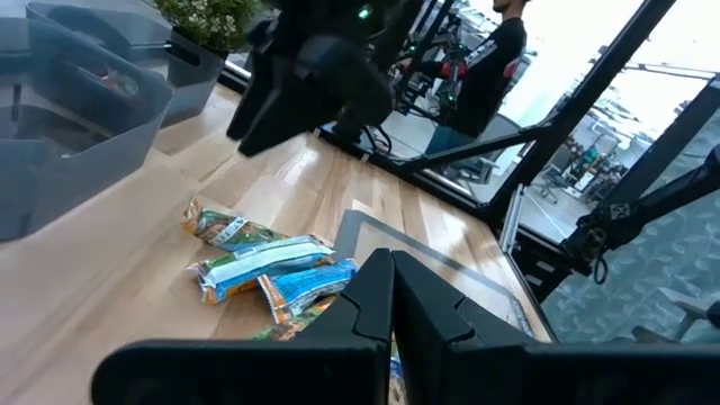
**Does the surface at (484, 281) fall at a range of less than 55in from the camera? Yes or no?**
yes

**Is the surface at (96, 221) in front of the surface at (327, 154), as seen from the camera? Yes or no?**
yes

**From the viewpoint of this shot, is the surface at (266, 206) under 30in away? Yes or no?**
yes

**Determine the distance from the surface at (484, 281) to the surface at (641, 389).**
around 22.1in

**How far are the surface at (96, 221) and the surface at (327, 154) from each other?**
around 17.7in

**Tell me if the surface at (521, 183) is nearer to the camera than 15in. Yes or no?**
no

